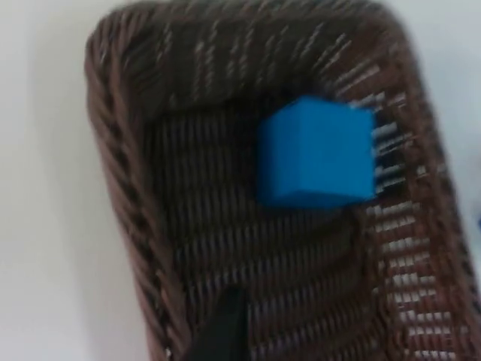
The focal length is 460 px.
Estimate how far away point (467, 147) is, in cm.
39.0
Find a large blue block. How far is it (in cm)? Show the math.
Location: (316, 153)
Edge pixels: (258, 152), (373, 152)
Apparent size = 373 − 258 = 115 px
True size ≈ 6.6 cm
Depth = focal length × true size ÷ apparent size = 460 × 6.6 ÷ 115 = 26.4 cm
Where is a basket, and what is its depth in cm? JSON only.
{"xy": [121, 181], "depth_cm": 20.0}
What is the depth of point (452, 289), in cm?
27.4
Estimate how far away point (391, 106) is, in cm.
28.2
